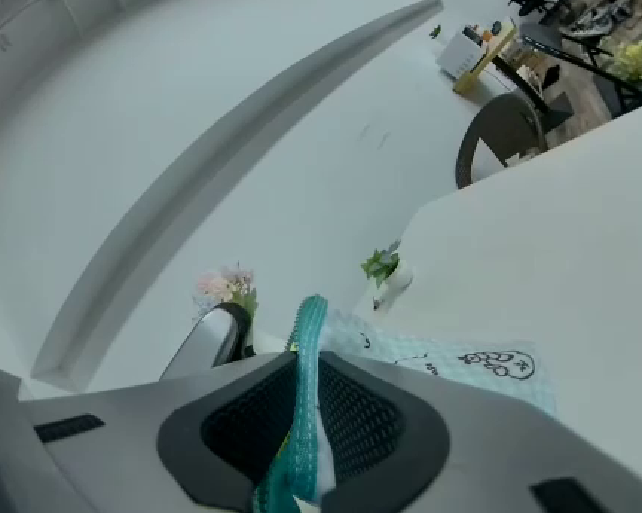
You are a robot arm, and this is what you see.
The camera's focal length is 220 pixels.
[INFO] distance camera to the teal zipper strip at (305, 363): 11.0 centimetres
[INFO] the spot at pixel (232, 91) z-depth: 67.7 centimetres
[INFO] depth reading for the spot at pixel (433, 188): 97.2 centimetres
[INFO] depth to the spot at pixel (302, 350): 11.4 centimetres
